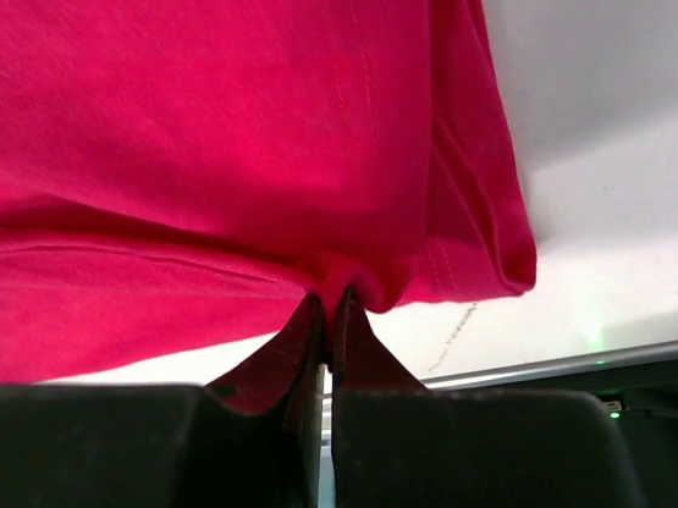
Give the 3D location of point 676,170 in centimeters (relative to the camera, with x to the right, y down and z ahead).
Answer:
(9.3, -2.3, 12.8)

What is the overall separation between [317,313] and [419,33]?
0.225ft

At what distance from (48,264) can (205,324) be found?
66mm

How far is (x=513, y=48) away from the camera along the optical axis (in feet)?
0.346

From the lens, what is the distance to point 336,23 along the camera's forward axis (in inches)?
3.94

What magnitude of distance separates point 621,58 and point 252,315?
0.505 ft

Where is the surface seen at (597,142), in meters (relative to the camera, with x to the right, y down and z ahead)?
(0.068, -0.029, 0.123)

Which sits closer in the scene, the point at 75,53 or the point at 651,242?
the point at 75,53

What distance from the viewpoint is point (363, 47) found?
0.104 meters

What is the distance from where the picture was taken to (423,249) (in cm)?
15.0

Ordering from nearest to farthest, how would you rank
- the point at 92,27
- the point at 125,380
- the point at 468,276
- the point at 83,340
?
1. the point at 92,27
2. the point at 468,276
3. the point at 83,340
4. the point at 125,380

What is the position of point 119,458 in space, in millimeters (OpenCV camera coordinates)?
(-14, 13, 32)

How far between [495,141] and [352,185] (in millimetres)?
39

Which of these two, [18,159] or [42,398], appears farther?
[18,159]

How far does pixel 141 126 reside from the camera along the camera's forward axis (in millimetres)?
127

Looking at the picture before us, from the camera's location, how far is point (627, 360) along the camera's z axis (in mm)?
213

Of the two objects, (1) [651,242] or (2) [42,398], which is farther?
(1) [651,242]

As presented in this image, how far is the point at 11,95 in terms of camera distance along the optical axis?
0.396 ft

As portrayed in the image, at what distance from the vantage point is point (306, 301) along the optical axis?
13.3 cm

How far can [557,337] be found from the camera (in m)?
0.205

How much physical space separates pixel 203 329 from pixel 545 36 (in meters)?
0.173

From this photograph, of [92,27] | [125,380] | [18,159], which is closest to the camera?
[92,27]

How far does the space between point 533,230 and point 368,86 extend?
7.6 centimetres
